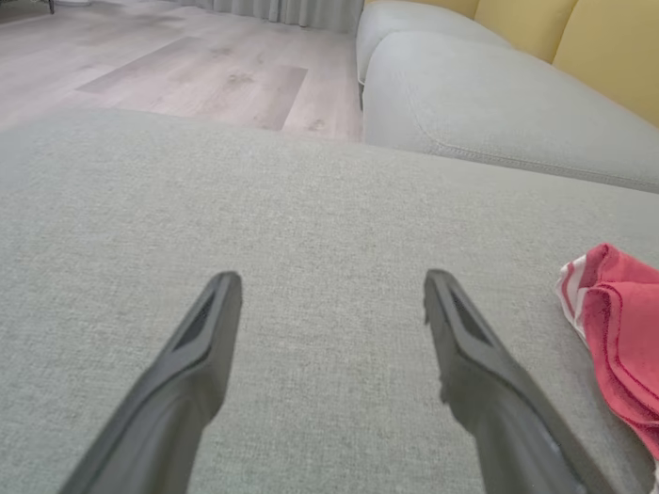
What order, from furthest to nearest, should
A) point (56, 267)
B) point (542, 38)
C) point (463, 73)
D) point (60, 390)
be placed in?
point (542, 38), point (463, 73), point (56, 267), point (60, 390)

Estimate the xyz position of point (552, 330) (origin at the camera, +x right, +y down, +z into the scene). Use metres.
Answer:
(0.126, 0.048, 0.259)

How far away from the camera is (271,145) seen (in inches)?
17.35

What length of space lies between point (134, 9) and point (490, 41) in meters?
2.49

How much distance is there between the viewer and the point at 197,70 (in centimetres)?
200.8

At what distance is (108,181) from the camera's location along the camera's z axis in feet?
1.10

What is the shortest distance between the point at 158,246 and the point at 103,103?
57.23 inches

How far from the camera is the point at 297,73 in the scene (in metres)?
2.23

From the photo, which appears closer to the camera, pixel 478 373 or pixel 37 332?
pixel 478 373

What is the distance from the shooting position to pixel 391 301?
10.24 inches

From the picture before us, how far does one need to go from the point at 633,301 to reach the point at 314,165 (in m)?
0.26

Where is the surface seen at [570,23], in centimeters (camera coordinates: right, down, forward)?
(79.3, -74.1, 149.1)

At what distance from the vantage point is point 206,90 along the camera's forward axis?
177.4 centimetres

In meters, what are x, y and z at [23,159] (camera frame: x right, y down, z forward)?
(-0.239, -0.069, 0.354)

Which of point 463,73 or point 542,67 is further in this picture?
point 542,67

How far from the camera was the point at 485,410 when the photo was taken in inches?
3.05

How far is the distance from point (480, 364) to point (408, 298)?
7.38 inches

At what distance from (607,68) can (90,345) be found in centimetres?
142.9

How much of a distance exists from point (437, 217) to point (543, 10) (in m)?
1.72

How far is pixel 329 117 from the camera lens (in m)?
1.73

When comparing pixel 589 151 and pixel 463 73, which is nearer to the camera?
pixel 589 151

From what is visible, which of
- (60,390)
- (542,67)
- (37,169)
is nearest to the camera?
(60,390)

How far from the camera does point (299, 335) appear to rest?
0.762 ft
